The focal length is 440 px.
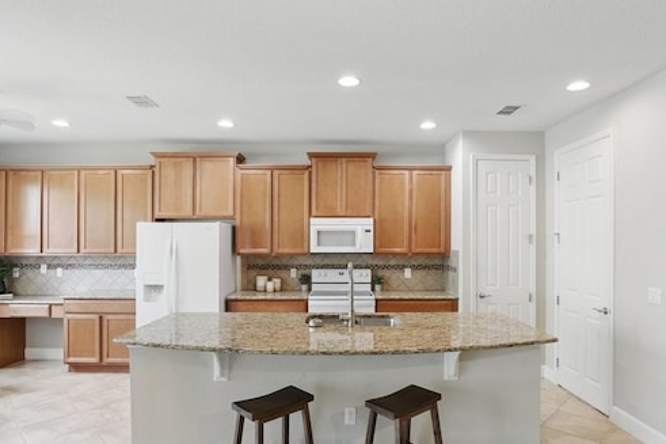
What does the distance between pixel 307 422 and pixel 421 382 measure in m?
0.81

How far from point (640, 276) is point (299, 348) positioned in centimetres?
260

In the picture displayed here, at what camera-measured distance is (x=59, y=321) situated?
214 inches

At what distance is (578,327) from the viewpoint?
3949 millimetres

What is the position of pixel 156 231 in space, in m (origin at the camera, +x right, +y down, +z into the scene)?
(-1.84, 0.11, 4.62)

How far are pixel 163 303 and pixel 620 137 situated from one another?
14.6 feet

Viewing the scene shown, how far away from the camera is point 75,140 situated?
535cm

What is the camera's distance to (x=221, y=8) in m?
2.29

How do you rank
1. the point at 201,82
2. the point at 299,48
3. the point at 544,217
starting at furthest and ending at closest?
1. the point at 544,217
2. the point at 201,82
3. the point at 299,48

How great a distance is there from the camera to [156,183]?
508 centimetres

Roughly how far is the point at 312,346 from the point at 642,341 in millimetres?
2505

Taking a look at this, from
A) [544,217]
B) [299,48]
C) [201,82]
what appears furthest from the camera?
[544,217]

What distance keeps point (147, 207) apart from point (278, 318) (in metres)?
2.78

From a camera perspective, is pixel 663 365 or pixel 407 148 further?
pixel 407 148

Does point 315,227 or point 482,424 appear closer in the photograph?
point 482,424

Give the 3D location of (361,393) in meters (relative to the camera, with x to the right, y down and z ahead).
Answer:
(0.18, 1.10, 2.76)

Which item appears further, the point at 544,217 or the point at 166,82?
the point at 544,217

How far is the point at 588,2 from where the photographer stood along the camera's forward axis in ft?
7.17

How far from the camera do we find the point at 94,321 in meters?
4.83

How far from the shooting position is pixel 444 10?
7.46 feet

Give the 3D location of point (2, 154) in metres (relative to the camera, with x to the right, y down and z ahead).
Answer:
(-4.08, -0.83, 5.54)

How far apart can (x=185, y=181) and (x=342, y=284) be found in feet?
7.15

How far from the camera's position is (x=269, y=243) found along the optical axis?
5107 millimetres
